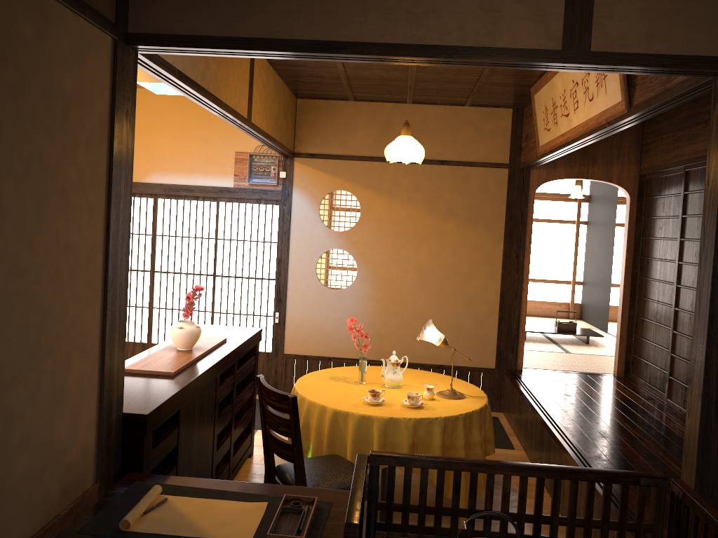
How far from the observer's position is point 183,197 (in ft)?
21.0

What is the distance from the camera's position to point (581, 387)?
18.6 ft

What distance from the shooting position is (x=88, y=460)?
7.62 ft

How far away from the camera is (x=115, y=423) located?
8.19 ft

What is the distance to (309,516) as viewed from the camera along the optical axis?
215cm

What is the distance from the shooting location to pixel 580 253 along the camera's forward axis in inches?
570

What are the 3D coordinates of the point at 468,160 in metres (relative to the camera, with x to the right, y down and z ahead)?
(1.09, -0.90, 6.17)

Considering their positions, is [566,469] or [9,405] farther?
[566,469]

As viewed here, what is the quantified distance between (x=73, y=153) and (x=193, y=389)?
1.48 metres

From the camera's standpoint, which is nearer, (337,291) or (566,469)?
(566,469)

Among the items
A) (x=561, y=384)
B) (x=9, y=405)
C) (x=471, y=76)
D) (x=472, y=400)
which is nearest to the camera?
(x=9, y=405)

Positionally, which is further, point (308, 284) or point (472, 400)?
point (308, 284)

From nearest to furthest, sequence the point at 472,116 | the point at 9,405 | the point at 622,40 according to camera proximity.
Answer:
the point at 9,405 < the point at 622,40 < the point at 472,116

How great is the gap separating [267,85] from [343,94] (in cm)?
123

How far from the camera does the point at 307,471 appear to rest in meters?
3.30

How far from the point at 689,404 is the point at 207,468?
2.51 meters

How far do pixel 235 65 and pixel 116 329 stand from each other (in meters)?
2.14

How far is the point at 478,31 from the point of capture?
2.32 metres

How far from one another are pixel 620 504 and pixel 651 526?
14cm

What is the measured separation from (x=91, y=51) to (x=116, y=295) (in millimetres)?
910

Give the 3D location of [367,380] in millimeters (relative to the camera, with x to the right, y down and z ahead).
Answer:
(63, 926, 4455)

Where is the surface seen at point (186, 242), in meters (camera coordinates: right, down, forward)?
(-2.35, -0.12, 8.44)

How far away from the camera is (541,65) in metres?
2.35
